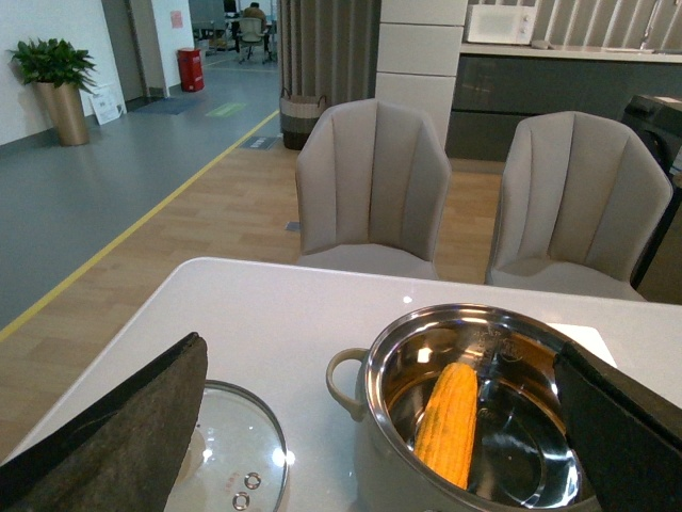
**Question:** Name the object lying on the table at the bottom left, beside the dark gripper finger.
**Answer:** A glass lid

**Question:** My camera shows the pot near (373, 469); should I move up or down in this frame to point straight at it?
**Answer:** down

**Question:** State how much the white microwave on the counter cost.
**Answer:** I can't tell the microwave's price from the photo.

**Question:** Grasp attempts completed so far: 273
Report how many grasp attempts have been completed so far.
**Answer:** So far, 273 grasp attempts have been completed.

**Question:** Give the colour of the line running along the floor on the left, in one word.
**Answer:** Yellow

